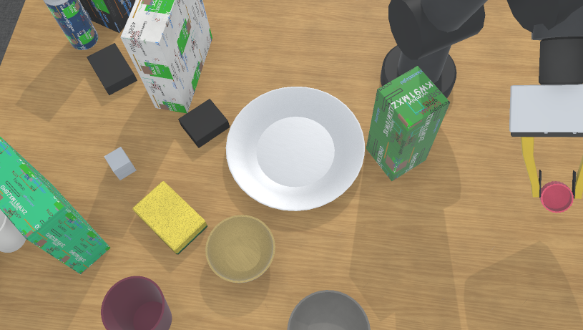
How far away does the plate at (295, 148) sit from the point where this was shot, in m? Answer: 0.968 m.
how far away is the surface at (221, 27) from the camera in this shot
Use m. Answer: 1.087 m.
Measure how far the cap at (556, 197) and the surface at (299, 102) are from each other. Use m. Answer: 0.443 m.
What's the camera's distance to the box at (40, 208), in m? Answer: 0.737 m.
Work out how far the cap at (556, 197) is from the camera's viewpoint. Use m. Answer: 0.766 m.
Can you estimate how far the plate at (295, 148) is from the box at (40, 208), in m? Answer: 0.415 m.
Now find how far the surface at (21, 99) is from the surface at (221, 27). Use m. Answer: 0.391 m.
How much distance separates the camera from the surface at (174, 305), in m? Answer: 0.867 m.
